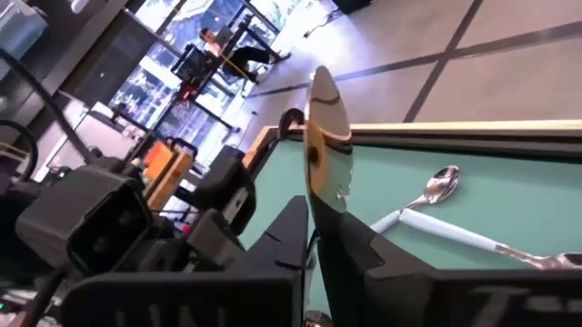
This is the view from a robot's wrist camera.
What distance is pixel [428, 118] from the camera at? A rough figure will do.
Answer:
about 1.55 m
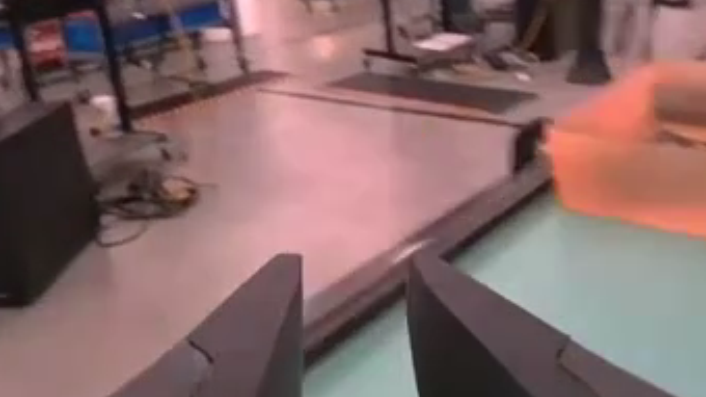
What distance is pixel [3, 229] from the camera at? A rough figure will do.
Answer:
about 2.04 m
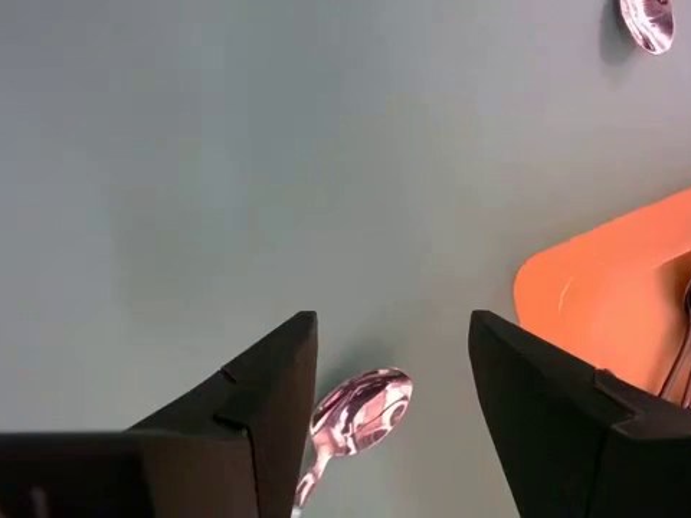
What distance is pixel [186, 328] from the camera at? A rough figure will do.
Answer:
about 0.20 m
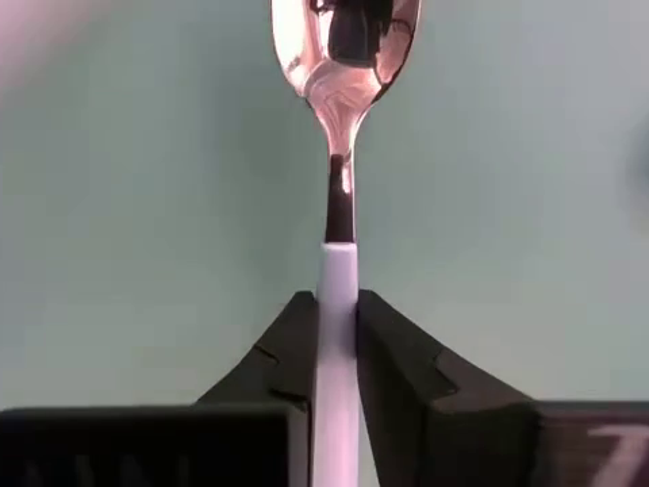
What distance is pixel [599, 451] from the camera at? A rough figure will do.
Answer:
about 0.04 m
